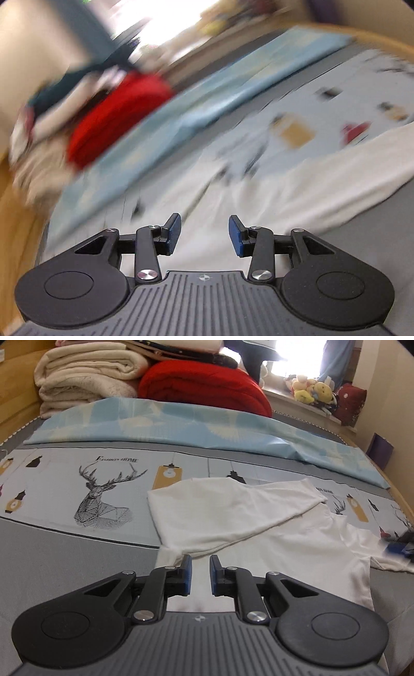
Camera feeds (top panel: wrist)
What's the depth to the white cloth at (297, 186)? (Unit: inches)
Roughly 12.0 inches

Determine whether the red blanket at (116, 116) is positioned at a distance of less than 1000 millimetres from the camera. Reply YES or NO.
YES

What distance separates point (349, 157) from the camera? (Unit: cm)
Roughly 27.3 centimetres

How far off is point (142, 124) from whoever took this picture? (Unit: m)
Roughly 0.722 metres

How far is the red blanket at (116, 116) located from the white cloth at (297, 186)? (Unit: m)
Roughly 0.689 metres

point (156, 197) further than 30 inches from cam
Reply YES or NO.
NO

